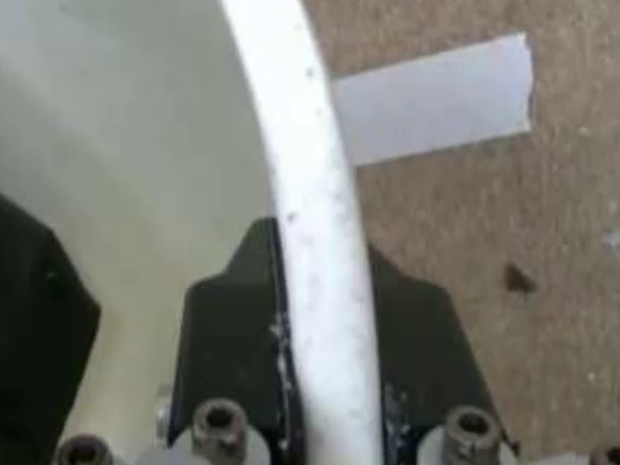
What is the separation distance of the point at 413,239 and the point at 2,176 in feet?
0.868

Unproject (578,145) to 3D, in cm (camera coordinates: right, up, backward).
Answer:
(15.4, 3.8, -42.1)

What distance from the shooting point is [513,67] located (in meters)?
0.444

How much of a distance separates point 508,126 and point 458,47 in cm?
5.4

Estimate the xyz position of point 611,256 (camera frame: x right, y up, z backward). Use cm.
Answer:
(16.3, -1.0, -39.7)

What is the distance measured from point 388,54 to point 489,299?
0.142 metres

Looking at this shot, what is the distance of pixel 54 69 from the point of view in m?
0.206

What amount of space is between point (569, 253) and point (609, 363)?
5.1 centimetres

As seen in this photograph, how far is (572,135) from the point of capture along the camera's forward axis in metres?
0.424

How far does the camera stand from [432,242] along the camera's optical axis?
434mm

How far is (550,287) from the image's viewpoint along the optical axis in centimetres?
40.3

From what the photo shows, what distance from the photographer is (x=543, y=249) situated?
1.350ft

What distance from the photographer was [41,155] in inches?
8.91

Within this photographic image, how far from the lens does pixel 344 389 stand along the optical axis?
102mm

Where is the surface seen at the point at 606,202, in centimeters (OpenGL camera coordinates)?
(16.3, 1.3, -40.5)

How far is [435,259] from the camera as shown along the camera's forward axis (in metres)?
0.430
